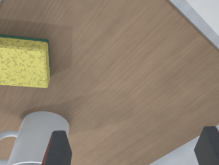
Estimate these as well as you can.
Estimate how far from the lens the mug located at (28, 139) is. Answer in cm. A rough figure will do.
About 29 cm.

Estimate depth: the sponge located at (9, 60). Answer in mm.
It's 234 mm away.

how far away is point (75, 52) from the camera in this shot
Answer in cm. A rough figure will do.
About 26 cm from the camera.

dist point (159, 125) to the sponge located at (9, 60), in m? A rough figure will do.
That's roughly 0.27 m.

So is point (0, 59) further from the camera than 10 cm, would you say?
yes

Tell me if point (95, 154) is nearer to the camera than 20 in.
yes

